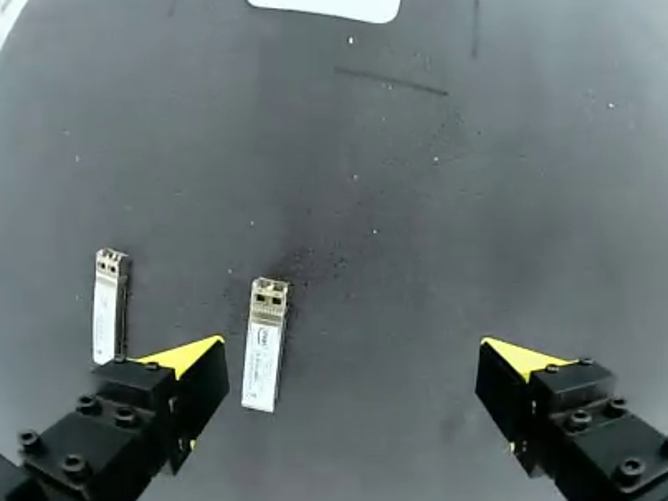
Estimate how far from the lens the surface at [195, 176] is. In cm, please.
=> 14.3 cm
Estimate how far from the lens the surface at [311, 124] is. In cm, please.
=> 14.3 cm
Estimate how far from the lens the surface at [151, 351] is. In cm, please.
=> 14.4 cm
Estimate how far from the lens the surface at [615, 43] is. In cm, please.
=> 14.2 cm
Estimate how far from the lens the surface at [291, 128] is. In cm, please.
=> 14.3 cm
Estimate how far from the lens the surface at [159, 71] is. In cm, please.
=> 14.3 cm
